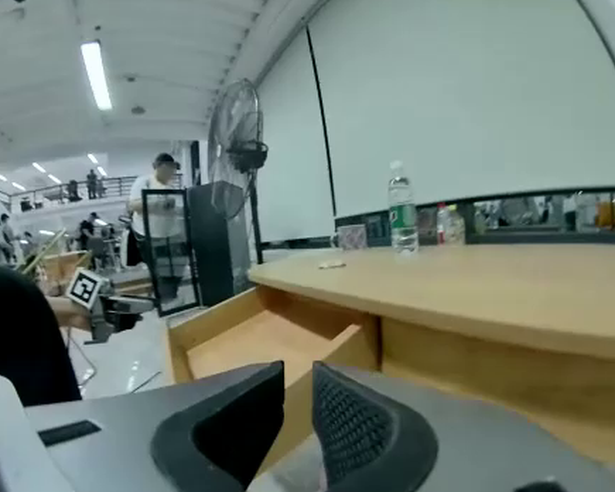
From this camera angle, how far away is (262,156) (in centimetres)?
116.4

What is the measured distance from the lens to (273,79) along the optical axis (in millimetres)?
2066

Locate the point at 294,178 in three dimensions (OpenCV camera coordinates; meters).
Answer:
(-0.117, -0.629, 1.963)

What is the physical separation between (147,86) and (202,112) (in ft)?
3.480

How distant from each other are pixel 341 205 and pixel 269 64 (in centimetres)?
198.2

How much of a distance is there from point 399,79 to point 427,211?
78.2 centimetres

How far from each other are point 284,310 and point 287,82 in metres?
2.267

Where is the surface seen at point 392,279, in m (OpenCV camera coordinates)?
(0.113, 0.043, 0.272)

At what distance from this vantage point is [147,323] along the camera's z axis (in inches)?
56.52

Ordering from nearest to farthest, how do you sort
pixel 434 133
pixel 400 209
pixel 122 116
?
pixel 400 209 < pixel 434 133 < pixel 122 116

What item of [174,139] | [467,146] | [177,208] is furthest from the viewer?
[174,139]

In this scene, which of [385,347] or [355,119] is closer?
[385,347]

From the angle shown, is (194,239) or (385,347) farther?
(194,239)

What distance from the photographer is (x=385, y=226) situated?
4.495ft

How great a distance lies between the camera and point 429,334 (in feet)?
0.611

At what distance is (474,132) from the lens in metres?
0.797

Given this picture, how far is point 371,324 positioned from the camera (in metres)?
0.243

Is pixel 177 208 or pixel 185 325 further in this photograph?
pixel 177 208

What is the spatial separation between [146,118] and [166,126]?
39.3 cm

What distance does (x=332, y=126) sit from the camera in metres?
1.500

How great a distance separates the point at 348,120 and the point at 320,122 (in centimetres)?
31.0

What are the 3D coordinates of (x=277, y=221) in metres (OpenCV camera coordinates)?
(-0.322, -0.271, 2.310)

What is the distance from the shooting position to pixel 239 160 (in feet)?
3.689
